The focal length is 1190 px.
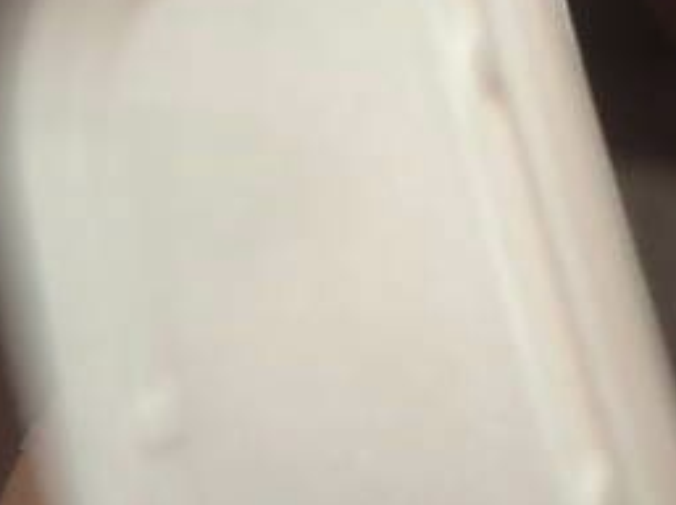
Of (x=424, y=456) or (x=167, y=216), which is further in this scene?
(x=167, y=216)

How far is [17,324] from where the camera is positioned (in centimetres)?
28.2

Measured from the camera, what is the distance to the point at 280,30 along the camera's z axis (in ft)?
0.696

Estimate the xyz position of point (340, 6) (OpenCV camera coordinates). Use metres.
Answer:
(0.000, -0.042, 0.203)

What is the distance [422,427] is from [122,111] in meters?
0.090

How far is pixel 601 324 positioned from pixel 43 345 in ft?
0.389

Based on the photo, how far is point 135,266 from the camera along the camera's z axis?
0.231 meters

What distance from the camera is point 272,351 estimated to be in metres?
0.210

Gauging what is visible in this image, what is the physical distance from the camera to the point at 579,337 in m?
0.171

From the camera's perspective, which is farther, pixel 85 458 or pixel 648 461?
pixel 85 458

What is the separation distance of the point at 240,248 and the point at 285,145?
2.0 cm

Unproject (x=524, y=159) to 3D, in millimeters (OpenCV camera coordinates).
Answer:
(28, -14, 178)

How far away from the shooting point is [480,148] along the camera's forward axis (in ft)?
0.605

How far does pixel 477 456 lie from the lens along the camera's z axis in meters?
0.182

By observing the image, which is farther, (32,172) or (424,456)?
(32,172)

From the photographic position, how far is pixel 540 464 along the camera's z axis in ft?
0.574

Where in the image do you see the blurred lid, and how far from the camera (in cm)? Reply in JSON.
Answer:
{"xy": [324, 322], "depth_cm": 20.3}

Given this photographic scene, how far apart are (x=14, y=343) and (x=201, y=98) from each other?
0.089m
